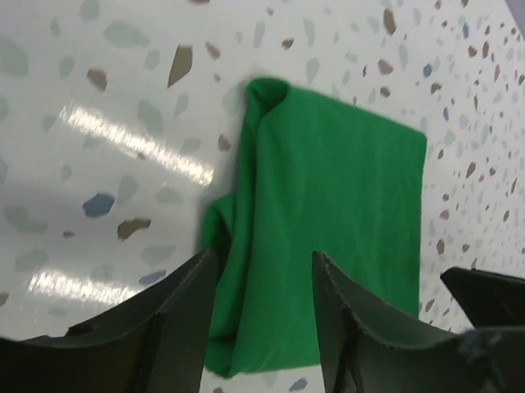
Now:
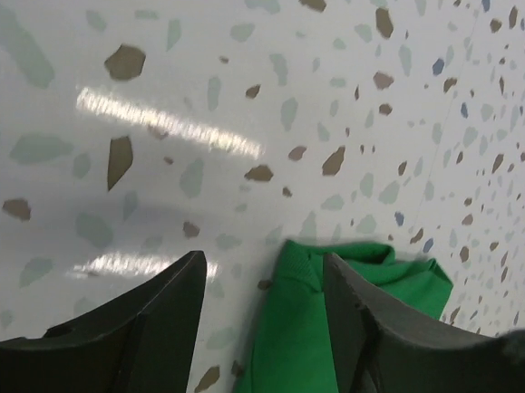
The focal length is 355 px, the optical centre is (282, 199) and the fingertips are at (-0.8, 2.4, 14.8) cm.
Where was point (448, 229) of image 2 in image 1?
[428, 218]
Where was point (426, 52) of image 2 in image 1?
[419, 56]
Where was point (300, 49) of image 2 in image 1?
[326, 22]
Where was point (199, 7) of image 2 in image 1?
out of view
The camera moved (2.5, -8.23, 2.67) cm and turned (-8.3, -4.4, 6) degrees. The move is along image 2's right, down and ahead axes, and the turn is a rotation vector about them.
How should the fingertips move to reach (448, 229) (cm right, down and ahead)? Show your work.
Same point in image 1: (428, 218)
Lens distortion: small
Without the rotation = (428, 218) rotated by (8.3, 4.4, -6) degrees = (460, 149)
Shift in y = 149 - 229 = -80 px
Pixels from centre = 149 - 199 = -50 px
Depth = (focal length * move down - pixels from centre * move ahead) / shift = (355 * (-8.23) - (-50) * 2.67) / (-80) = (-2921.65 - (-133.5)) / (-80) = -2788.15 / (-80) = 34.9 cm
Right of the camera ~ 16.5 cm
Down from the camera ~ 3.0 cm
Offset = (right, down, depth) - fingertips = (16.5, 3.0, 34.9) - (-0.8, 2.4, 14.8) = (17.3, 0.6, 20.1) cm
Between the fingers? no
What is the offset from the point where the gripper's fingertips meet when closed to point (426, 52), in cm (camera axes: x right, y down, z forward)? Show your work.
Same point in image 1: (419, 56)
Lens distortion: small
Without the rotation = (419, 56) rotated by (8.3, 4.4, -6) degrees = (443, -31)
Shift in y = -31 - 52 = -83 px
Pixels from centre = -31 - 199 = -230 px
Depth = (focal length * move down - pixels from centre * move ahead) / shift = (355 * (-8.23) - (-230) * 2.67) / (-83) = (-2921.65 - (-614.1)) / (-83) = -2307.55 / (-83) = 27.8 cm
Right of the camera ~ 11.4 cm
Down from the camera ~ -11.6 cm
Offset = (right, down, depth) - fingertips = (11.4, -11.6, 27.8) - (-0.8, 2.4, 14.8) = (12.2, -14.0, 13.0) cm
Between the fingers? no
